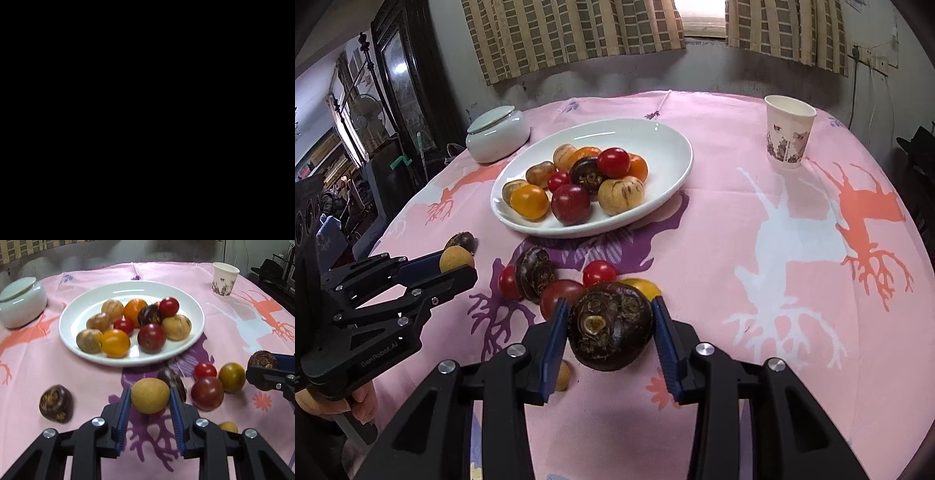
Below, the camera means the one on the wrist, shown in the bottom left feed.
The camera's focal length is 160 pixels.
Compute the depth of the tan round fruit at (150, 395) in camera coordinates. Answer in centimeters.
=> Approximately 11.0 centimeters.
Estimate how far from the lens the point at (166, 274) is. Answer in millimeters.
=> Approximately 444 millimeters.
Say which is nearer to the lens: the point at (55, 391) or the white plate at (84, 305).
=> The point at (55, 391).
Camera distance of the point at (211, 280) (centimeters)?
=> Approximately 43.8 centimeters.
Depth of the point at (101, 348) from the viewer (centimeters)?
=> Approximately 20.5 centimeters.
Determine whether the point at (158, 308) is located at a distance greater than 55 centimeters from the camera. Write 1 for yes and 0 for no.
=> 0
